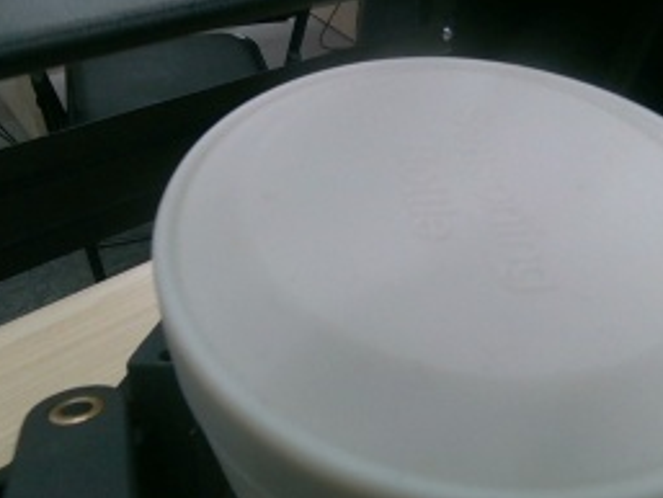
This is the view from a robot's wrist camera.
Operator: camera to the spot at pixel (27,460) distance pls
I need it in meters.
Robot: Estimated at 0.076 m.
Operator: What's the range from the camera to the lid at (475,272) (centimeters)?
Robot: 7.2 cm or so.
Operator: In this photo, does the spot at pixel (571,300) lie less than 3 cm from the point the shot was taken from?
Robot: no
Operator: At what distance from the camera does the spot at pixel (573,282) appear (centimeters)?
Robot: Approximately 7.0 cm.
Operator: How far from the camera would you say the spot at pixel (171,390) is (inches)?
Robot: Estimated at 3.6 in.
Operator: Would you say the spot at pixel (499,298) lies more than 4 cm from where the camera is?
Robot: yes
